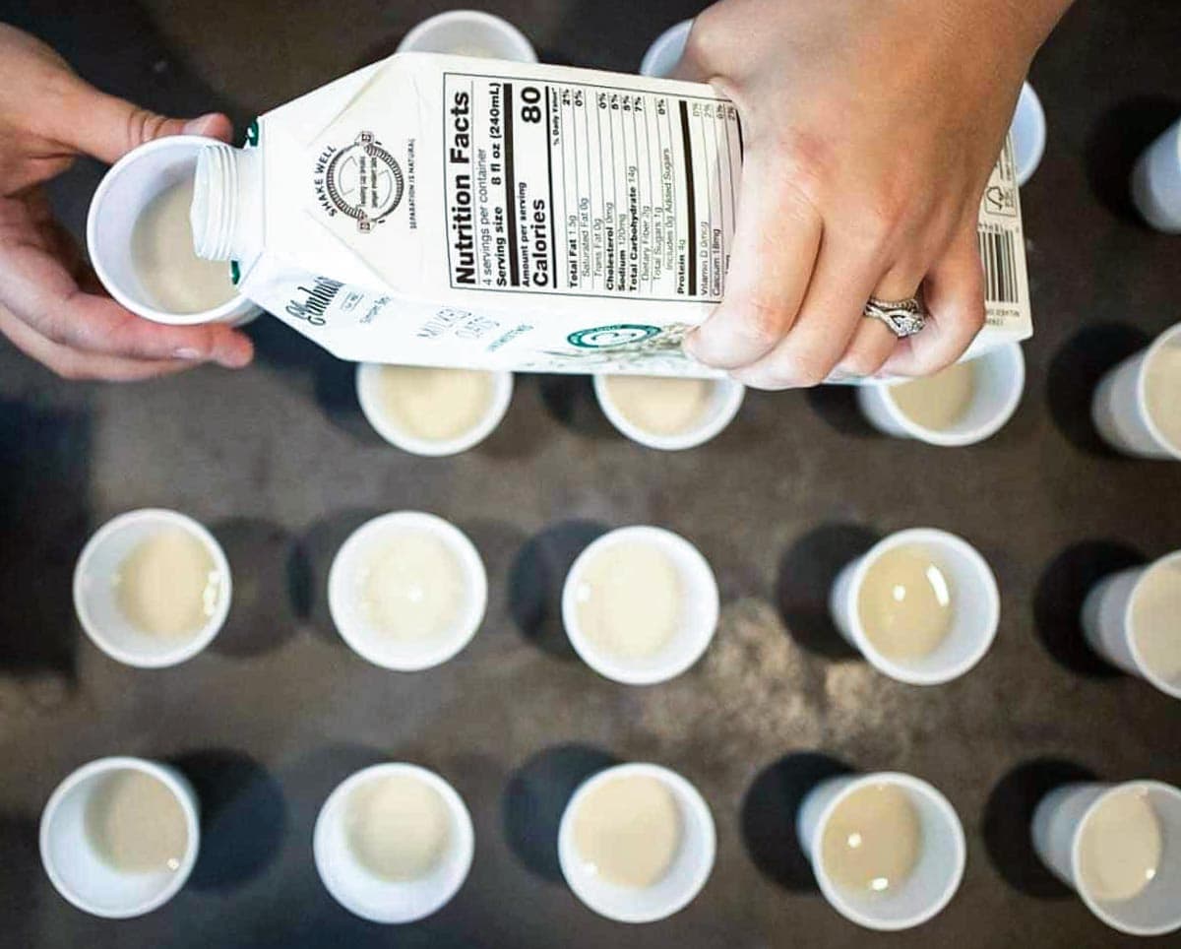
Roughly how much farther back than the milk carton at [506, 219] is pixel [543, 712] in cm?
15.7 centimeters.
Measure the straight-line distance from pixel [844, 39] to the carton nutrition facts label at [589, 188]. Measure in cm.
9.1 centimeters.
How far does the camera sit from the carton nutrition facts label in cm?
44.6 centimeters.
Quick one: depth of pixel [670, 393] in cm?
62.4 centimeters.
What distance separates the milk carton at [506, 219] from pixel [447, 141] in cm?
2.7 centimeters.
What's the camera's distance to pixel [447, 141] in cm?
44.4 centimeters.
